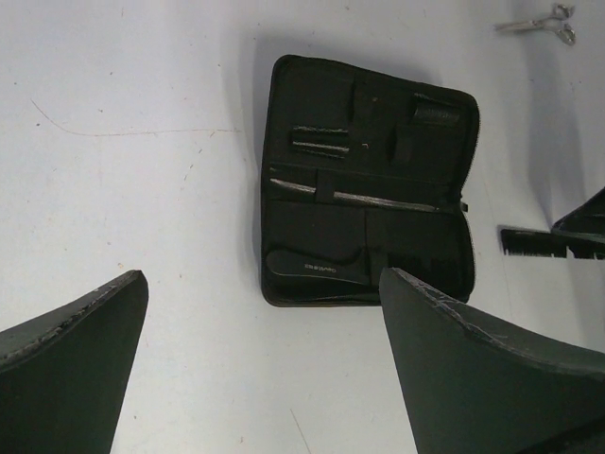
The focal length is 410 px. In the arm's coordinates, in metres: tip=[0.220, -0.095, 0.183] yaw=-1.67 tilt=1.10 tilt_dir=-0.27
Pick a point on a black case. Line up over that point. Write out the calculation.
Black case: at (371, 139)
Where the gripper would land: (190, 297)
Error right in the image ≈ 0.158 m
Error up in the image ≈ 0.143 m
Image right, in the arm's axes = (cos(yaw), sin(yaw)) = (cos(-1.67), sin(-1.67)) = (-0.099, -0.995)
Image up, in the arm's axes = (-sin(yaw), cos(yaw)) = (0.995, -0.099)
Move = error right × image right + error up × image up = 0.158 × (-0.099, -0.995) + 0.143 × (0.995, -0.099) = (0.127, -0.171) m
Goal = tip + move = (0.220, -0.095) + (0.127, -0.171) = (0.347, -0.266) m
Length of the move = √(0.127² + (-0.171)²) = 0.213 m
Lined up to begin with (within 0.02 m)? 0.213 ≥ 0.02, so no
